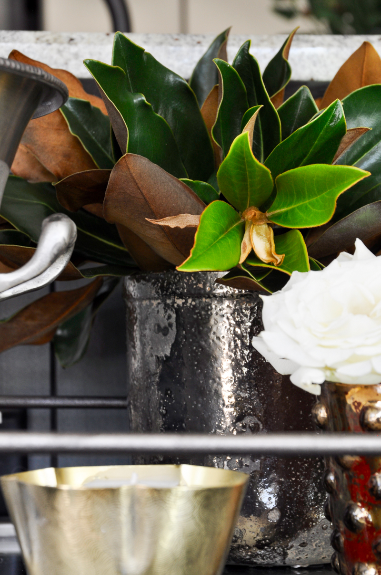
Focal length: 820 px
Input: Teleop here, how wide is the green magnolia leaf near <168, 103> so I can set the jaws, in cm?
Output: 7.6 cm
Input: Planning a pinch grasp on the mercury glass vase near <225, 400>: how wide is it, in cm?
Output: 12.1 cm
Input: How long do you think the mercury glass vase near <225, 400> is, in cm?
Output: 23.4 cm
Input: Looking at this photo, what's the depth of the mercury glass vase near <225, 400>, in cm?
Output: 57.4 cm
